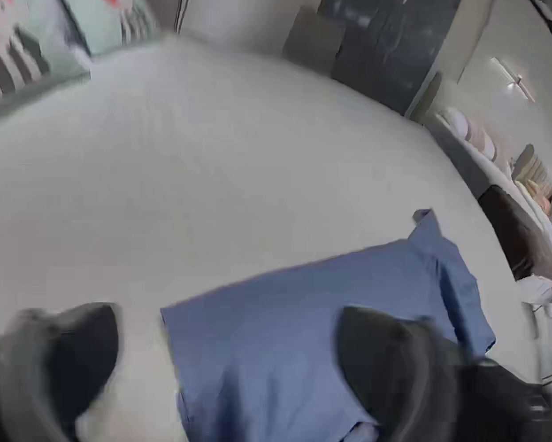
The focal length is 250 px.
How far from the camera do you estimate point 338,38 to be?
1.463 metres

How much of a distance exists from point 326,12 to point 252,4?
75.7cm

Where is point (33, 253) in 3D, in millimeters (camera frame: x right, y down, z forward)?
(-247, 43, 176)

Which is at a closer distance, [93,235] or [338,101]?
[93,235]

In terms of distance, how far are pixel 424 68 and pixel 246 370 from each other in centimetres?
330.1

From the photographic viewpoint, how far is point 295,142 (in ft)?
1.667

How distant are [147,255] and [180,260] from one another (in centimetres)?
3.6

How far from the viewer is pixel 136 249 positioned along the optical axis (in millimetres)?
238

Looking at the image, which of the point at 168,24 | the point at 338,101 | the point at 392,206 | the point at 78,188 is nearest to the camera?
the point at 78,188

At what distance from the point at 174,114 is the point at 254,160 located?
184 millimetres

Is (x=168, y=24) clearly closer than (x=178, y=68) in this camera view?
No

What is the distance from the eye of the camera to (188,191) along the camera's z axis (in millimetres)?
315

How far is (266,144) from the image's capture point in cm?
46.3

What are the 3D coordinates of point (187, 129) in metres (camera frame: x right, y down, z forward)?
(-0.154, -0.162, 0.404)

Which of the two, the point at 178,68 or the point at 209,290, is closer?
the point at 209,290

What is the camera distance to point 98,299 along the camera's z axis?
7.45 inches

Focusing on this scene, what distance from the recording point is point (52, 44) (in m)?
0.282

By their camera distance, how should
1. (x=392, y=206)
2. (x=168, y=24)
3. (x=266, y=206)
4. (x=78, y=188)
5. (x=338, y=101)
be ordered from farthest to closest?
(x=168, y=24)
(x=338, y=101)
(x=392, y=206)
(x=266, y=206)
(x=78, y=188)

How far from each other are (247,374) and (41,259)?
0.235 m

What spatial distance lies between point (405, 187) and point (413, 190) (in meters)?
0.033

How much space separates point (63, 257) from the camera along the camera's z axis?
19.2 cm

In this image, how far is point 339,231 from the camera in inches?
15.08

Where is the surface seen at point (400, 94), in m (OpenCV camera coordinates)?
(1.555, -1.433, 2.561)
